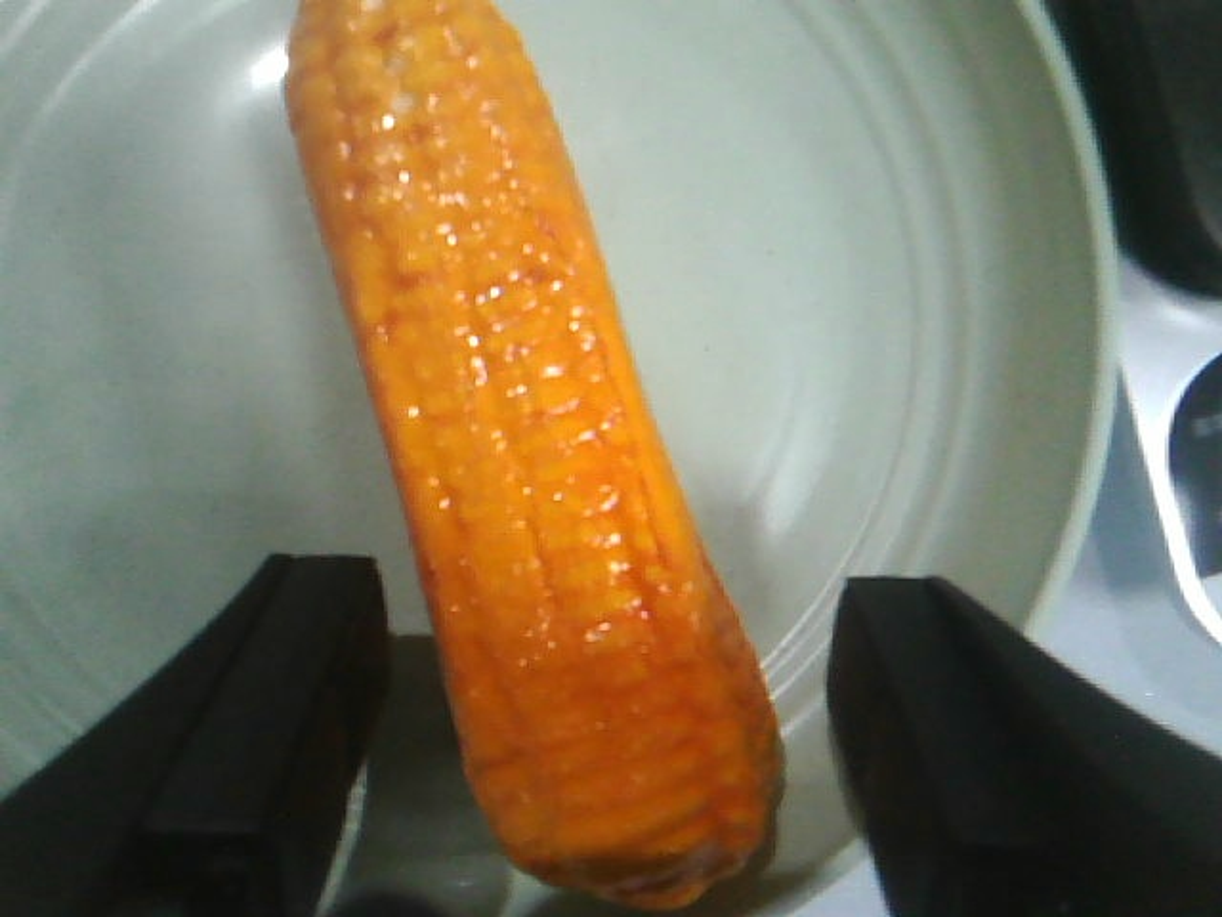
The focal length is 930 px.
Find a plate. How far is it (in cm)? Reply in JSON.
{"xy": [846, 195], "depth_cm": 15.5}
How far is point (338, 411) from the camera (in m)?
0.146
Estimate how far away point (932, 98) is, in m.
0.150
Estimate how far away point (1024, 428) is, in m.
0.142
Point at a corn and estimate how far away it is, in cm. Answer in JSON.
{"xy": [613, 711], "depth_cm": 10.9}
